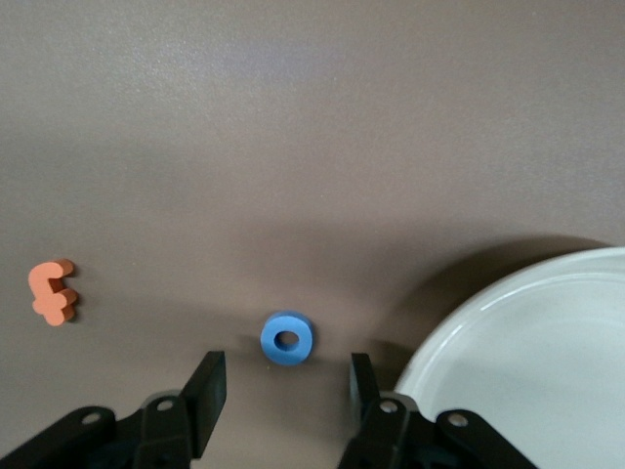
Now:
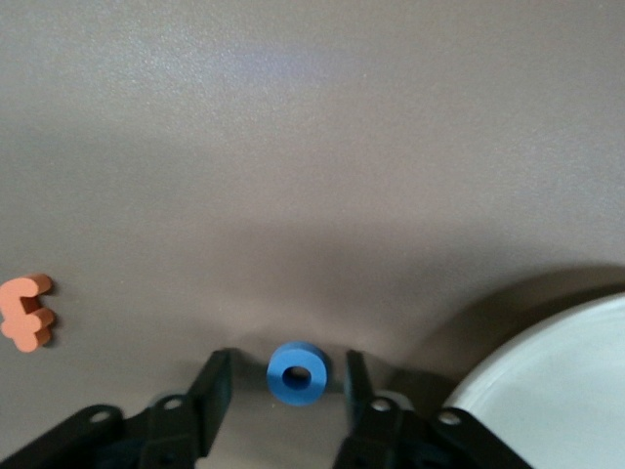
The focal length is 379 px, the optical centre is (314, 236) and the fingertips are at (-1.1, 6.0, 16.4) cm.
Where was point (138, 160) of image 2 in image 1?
[143, 158]
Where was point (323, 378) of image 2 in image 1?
[310, 340]
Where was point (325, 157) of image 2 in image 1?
[304, 150]
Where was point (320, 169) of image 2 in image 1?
[300, 160]
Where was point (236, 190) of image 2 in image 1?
[229, 181]
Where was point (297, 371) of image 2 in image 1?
[287, 335]
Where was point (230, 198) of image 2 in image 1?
[224, 188]
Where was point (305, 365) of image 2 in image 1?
[293, 330]
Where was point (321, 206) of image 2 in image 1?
[302, 192]
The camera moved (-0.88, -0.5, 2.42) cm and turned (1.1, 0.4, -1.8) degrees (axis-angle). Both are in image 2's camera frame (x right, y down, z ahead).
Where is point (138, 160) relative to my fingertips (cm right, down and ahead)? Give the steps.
Same point in image 1: (143, 158)
Lens distortion: small
With the camera's turn undone = (143, 158) rotated by (-1.1, -0.4, 1.8) degrees = (143, 160)
Shift in x = 143 - 138 = 5 px, too small to triangulate
Depth: about 14.6 cm
Right of the camera = (x - centre x) * depth / focal length = (138 - 314) * 14.6 / 379 = -6.8 cm
Down from the camera = (y - centre y) * depth / focal length = (160 - 236) * 14.6 / 379 = -2.9 cm
Offset = (right, down, depth) - fingertips = (-6.8, -2.9, 14.6) - (-1.1, 6.0, 16.4) = (-5.7, -8.9, -1.8) cm
Between the fingers? no
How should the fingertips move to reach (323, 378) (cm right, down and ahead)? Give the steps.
Same point in image 1: (310, 340)
Lens distortion: small
With the camera's turn undone = (310, 340) rotated by (-1.1, -0.4, 1.8) degrees = (304, 348)
Shift in y = 348 - 378 = -30 px
Pixels from centre = 348 - 236 = 112 px
Depth = (focal length * move down - pixels from centre * move ahead) / shift = (379 * (-0.5) - 112 * 2.42) / (-30) = (-189.5 - 271.04) / (-30) = -460.54 / (-30) = 15.4 cm
Right of the camera = (x - centre x) * depth / focal length = (323 - 314) * 15.4 / 379 = 0.4 cm
Down from the camera = (y - centre y) * depth / focal length = (378 - 236) * 15.4 / 379 = 5.8 cm
Offset = (right, down, depth) - fingertips = (0.4, 5.8, 15.4) - (-1.1, 6.0, 16.4) = (1.5, -0.2, -1.0) cm
Between the fingers? yes
